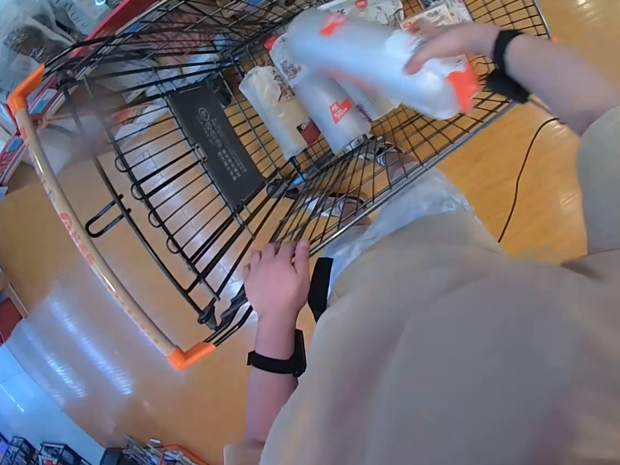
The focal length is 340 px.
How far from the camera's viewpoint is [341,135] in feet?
2.74

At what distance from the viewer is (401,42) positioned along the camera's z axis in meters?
0.44

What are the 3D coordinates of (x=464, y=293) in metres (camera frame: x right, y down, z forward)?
(0.131, 0.057, 0.267)

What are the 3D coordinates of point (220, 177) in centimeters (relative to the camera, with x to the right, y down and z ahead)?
(-18.1, -10.4, 64.8)

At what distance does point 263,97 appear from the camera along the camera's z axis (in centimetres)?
78.9

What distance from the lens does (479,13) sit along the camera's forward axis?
0.60 metres

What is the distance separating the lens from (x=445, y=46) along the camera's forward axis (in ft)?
1.33

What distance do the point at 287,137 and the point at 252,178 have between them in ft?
0.57

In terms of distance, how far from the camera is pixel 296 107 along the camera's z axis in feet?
2.67

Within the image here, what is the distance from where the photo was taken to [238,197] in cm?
67.7

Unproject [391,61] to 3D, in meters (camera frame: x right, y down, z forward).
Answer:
(0.120, -0.261, 0.456)

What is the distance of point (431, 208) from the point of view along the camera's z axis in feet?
1.91

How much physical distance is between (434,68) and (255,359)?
20.12 inches

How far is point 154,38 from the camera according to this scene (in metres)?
0.67
